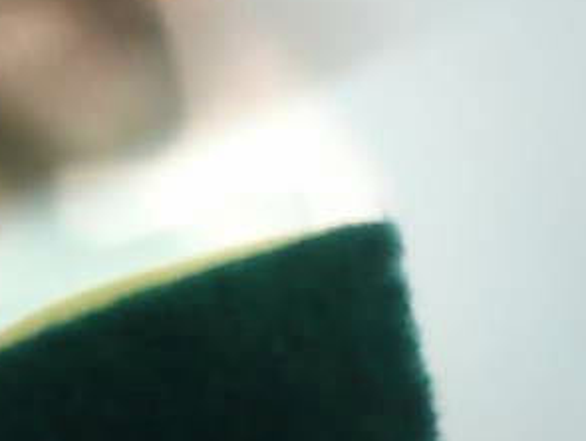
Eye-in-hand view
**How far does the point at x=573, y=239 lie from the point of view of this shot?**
6.8 in

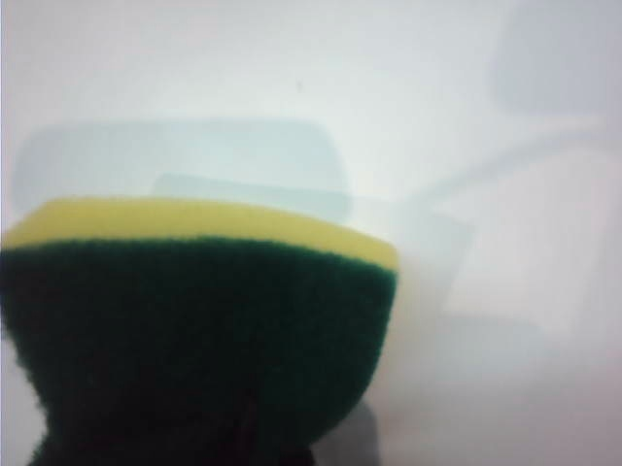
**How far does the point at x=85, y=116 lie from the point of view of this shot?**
4.0 in

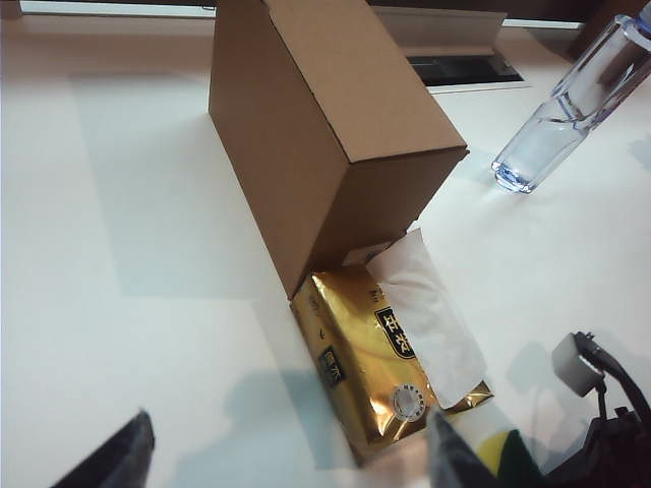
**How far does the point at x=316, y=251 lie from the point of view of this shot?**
13.2 in

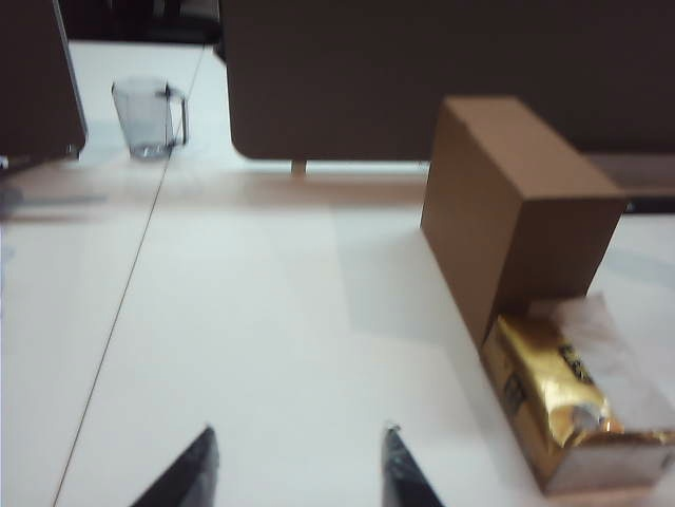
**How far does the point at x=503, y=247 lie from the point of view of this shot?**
16.3 in

